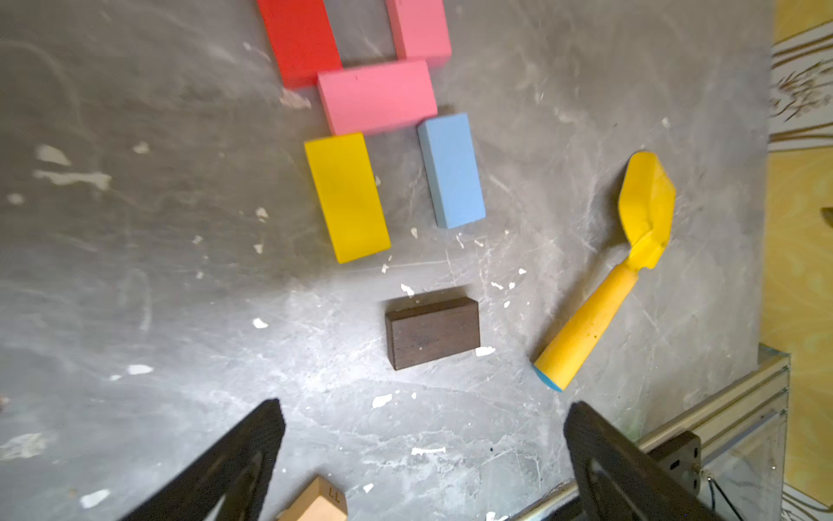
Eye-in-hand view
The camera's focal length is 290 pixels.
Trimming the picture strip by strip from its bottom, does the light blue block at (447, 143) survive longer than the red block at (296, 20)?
no

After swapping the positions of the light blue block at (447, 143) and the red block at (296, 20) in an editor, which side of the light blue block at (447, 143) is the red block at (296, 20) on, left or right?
right

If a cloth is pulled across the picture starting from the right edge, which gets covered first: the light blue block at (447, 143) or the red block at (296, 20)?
the light blue block

